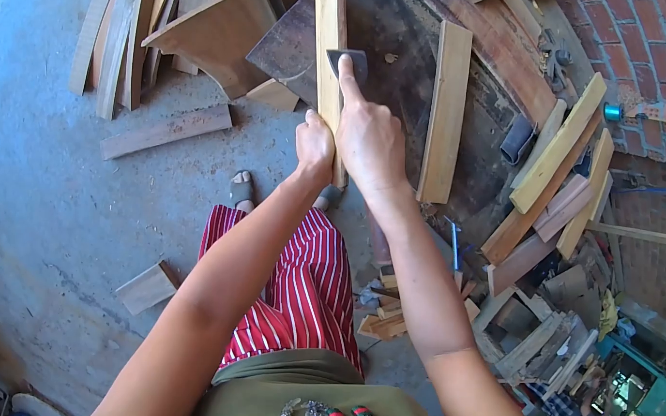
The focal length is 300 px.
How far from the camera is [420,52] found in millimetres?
434

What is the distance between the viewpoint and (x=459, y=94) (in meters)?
0.44

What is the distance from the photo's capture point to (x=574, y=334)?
3.497ft

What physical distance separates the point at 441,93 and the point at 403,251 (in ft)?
0.95

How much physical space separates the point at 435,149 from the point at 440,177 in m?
0.05

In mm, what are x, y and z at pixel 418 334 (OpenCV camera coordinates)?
(96, 141, 303)

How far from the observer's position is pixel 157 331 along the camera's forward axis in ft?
0.64

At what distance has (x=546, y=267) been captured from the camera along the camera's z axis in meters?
0.65

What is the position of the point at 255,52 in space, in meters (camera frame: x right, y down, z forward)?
(-0.112, -0.224, 0.377)

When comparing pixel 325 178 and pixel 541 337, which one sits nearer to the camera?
pixel 325 178

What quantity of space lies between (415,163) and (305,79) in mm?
226

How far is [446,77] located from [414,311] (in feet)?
1.21

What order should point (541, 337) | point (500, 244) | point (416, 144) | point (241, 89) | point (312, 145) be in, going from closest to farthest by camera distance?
1. point (312, 145)
2. point (416, 144)
3. point (500, 244)
4. point (241, 89)
5. point (541, 337)

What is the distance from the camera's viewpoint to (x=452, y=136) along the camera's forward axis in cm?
46.4

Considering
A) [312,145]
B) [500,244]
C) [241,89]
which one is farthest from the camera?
[241,89]

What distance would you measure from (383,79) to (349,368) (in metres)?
0.43

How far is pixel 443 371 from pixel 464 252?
1.27m

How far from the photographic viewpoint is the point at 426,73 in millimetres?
448

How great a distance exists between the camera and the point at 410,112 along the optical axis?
0.46m

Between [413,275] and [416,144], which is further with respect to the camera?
[416,144]

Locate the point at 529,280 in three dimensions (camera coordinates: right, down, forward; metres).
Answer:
(0.519, 0.186, 0.645)

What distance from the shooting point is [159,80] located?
905 millimetres
